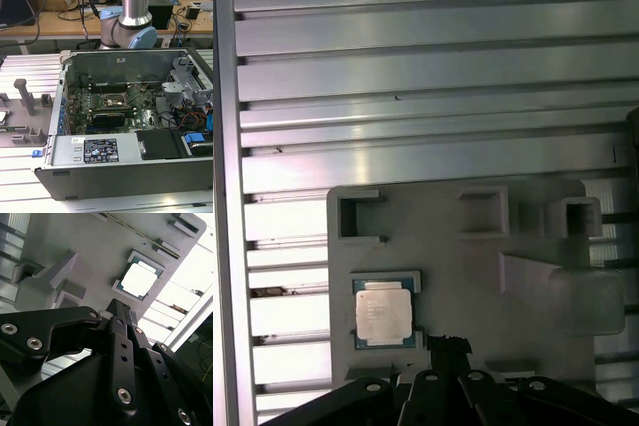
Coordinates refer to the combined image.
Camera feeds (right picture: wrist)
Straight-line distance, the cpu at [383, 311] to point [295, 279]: 8.3 cm.
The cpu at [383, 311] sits 27.2 cm from the camera.
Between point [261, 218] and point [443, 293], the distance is 16.5 cm.
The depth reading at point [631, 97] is 30.9 cm.
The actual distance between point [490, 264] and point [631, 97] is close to 19.3 cm.
